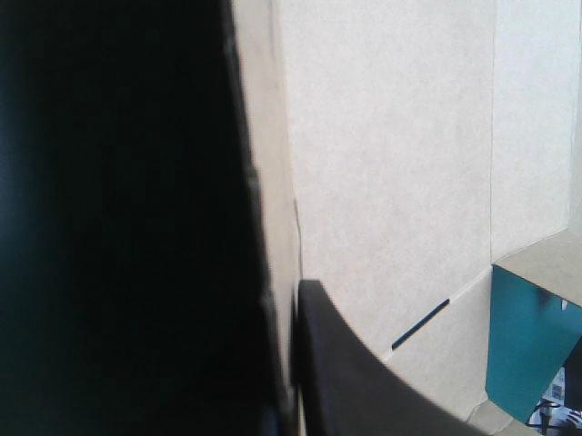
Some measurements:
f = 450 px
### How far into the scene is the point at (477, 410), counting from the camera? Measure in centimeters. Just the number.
32

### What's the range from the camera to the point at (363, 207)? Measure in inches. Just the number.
8

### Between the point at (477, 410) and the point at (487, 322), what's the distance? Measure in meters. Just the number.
0.06

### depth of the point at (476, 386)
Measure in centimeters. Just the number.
31

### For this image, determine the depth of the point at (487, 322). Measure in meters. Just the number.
0.32

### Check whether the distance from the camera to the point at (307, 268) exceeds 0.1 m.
yes

